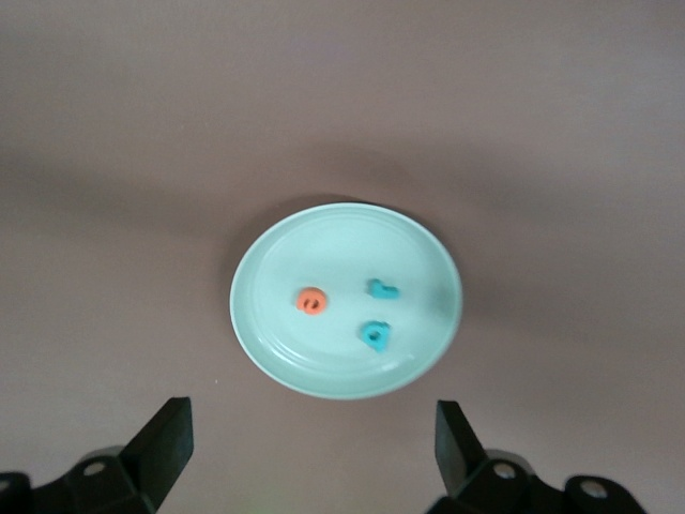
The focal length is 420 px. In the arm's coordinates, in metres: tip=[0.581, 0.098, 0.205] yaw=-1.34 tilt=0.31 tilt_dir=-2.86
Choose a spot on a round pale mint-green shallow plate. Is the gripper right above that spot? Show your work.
Round pale mint-green shallow plate: pixel (334, 246)
Where the gripper would land: (325, 230)
Offset right in the image ≈ 0.008 m
Offset up in the image ≈ -0.015 m
Image right, in the arm's axes = (cos(yaw), sin(yaw)) = (cos(-1.34), sin(-1.34)) = (0.229, -0.973)
Image up, in the arm's axes = (-sin(yaw), cos(yaw)) = (0.973, 0.229)
Move = offset right × image right + offset up × image up = 0.008 × (0.229, -0.973) + (-0.015) × (0.973, 0.229) = (-0.013, -0.011) m
Goal = tip + move = (0.581, 0.098) + (-0.013, -0.011) = (0.568, 0.087) m
Length of the move = √((-0.013)² + (-0.011)²) = 0.017 m
Lined up (within 0.02 m)? 0.017 < 0.02, so yes
